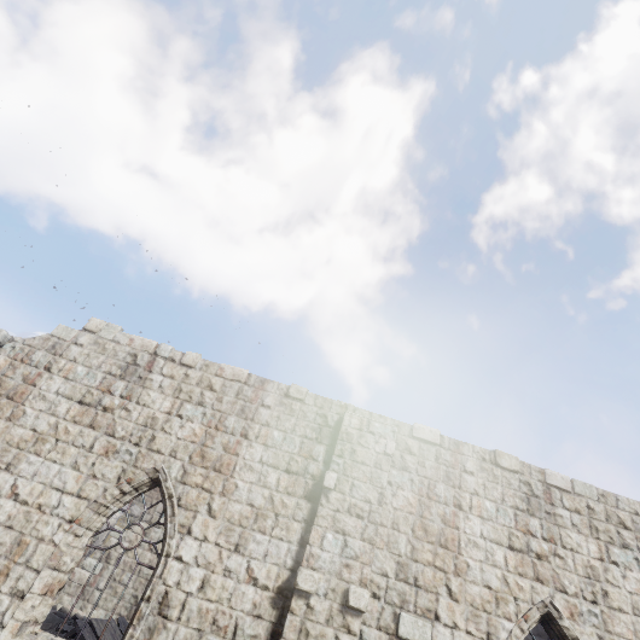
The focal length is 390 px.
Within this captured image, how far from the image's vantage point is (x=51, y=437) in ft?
28.6

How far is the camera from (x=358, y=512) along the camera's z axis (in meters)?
7.91

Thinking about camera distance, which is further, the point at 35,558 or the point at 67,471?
the point at 67,471

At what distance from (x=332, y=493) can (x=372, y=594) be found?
75.1 inches

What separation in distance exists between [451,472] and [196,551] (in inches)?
220

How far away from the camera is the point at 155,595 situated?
716 cm

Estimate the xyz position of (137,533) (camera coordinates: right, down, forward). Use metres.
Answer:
(-7.30, 8.66, 16.12)

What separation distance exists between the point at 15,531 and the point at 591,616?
36.8ft

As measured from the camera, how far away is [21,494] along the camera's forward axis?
8.06m

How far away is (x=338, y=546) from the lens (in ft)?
24.7

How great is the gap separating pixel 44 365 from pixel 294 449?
632cm

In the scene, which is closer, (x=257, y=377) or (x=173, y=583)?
(x=173, y=583)

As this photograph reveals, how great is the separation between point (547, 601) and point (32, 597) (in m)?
9.57

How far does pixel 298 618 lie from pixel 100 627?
7756 millimetres

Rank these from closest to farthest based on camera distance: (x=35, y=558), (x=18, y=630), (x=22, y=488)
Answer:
(x=18, y=630) < (x=35, y=558) < (x=22, y=488)

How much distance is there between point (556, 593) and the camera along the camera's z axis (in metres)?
7.51

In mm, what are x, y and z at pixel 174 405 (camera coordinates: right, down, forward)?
(-3381, 2042, 9324)

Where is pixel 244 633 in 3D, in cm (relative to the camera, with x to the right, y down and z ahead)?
(-130, 553, 692)

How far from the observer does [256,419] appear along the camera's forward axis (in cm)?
920

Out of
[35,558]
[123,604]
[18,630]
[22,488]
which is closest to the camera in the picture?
[18,630]

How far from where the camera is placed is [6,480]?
8.19 m

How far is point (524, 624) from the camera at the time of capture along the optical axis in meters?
7.20

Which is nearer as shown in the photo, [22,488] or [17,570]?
[17,570]
